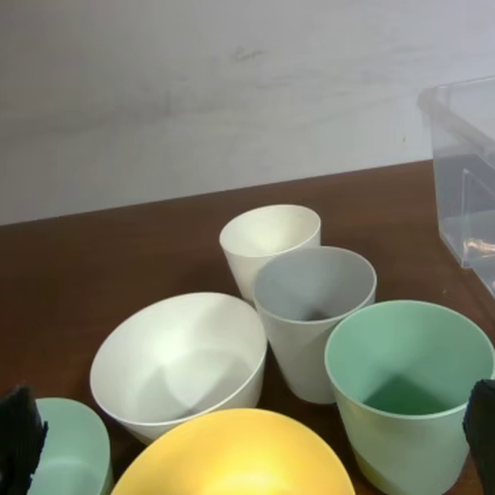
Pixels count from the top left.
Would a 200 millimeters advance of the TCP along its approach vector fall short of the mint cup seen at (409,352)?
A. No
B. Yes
A.

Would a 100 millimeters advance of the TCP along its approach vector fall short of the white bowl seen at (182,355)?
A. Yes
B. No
A.

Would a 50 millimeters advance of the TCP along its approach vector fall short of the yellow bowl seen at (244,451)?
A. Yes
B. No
A.

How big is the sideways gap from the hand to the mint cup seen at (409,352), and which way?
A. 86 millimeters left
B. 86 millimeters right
B.

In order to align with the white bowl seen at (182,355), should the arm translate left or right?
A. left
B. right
A.

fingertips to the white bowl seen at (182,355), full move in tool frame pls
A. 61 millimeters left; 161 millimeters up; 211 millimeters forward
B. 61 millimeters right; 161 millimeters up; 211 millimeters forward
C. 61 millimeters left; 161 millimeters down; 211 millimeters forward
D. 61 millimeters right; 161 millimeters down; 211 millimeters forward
C.

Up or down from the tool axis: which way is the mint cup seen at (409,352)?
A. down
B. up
A.

